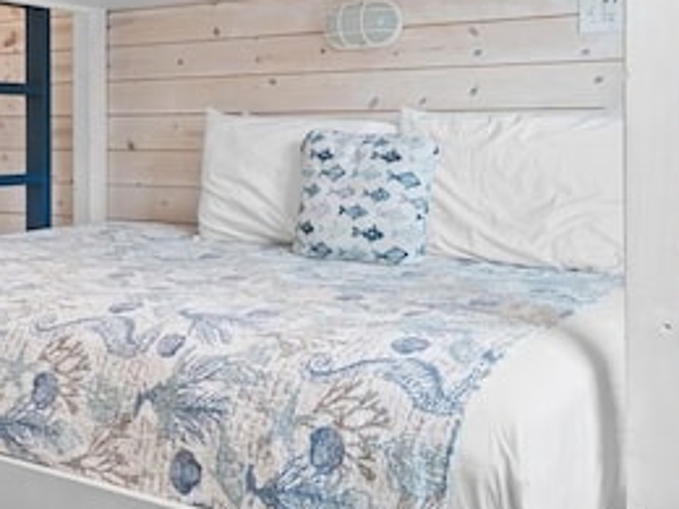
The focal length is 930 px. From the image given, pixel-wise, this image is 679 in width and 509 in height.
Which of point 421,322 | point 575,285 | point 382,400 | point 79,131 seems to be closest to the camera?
point 382,400

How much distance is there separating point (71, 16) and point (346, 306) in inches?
82.3

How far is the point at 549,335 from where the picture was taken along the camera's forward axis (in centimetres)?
132

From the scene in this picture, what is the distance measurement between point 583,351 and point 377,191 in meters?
0.87

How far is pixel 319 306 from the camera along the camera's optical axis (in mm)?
1494

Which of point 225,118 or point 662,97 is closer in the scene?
point 662,97

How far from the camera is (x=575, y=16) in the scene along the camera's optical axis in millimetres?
2202

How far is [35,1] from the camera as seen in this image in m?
2.74

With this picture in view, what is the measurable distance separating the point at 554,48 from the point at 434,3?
349mm

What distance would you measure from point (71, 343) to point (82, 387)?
0.25 ft

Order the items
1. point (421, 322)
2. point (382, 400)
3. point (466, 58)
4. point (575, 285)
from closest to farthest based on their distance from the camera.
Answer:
1. point (382, 400)
2. point (421, 322)
3. point (575, 285)
4. point (466, 58)

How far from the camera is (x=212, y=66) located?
110 inches

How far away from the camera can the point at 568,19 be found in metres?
2.22

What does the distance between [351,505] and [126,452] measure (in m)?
0.36

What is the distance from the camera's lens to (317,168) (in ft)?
7.22

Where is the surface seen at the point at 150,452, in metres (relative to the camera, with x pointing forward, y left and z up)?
(1.31, 0.26, -0.27)

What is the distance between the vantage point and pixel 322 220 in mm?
2139

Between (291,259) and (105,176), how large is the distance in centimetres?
122

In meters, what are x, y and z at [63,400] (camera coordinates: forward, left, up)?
(1.40, 0.41, -0.21)

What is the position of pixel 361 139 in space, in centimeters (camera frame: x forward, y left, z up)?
(221, -5, 28)

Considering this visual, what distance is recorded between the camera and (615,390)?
4.39 ft

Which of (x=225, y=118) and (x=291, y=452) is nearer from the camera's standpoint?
(x=291, y=452)

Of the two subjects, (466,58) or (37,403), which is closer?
(37,403)
